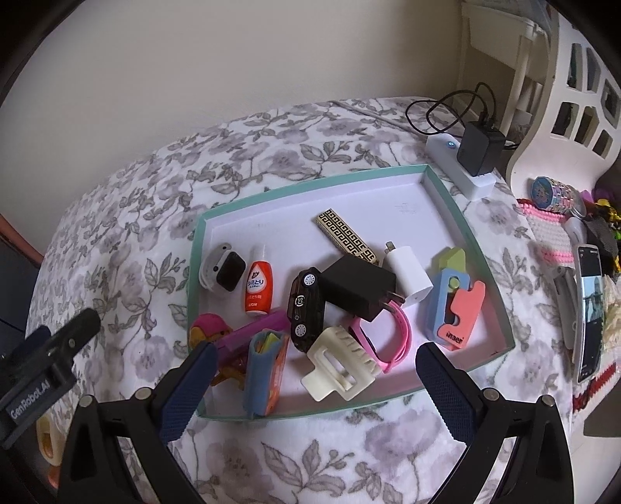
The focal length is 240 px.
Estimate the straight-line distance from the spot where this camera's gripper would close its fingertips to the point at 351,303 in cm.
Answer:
6.3

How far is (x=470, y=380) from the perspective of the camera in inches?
2.70

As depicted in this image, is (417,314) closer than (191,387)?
No

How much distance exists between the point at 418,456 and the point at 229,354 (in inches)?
7.43

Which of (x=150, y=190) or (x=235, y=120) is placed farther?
(x=235, y=120)

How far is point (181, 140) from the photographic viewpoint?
443 mm

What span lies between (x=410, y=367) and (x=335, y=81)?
1.799 ft

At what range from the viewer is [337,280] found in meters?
0.19

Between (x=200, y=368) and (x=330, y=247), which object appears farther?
(x=330, y=247)

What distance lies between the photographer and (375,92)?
0.42 meters

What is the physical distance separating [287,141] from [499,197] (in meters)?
0.34

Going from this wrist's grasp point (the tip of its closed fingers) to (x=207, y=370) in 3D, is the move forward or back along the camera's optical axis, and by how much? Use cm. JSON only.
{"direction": "back", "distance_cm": 3.6}

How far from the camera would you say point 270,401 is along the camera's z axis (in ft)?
0.57

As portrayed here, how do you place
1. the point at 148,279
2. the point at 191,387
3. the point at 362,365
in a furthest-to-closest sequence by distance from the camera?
1. the point at 148,279
2. the point at 362,365
3. the point at 191,387

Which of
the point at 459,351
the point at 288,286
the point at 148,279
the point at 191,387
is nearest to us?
the point at 191,387

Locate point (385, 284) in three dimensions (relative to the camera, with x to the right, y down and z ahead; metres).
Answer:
(0.055, 0.009, 0.178)

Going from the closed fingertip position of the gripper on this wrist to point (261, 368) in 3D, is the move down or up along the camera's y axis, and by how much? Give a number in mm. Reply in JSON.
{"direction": "down", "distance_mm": 33}

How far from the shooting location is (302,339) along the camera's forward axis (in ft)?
0.60

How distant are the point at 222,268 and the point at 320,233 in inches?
4.37

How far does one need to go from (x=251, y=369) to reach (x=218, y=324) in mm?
54

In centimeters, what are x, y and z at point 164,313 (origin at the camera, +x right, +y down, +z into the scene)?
(-18.6, 5.0, 25.0)

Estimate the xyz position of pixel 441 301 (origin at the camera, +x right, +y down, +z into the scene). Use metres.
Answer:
(0.112, 0.025, 0.191)

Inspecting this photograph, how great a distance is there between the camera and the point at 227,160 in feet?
1.18

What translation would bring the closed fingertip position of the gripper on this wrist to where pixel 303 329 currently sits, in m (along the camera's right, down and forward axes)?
(-0.010, 0.007, 0.053)

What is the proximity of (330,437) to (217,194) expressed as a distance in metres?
0.34

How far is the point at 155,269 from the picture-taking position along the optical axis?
283 millimetres

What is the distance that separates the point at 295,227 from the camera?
270 millimetres
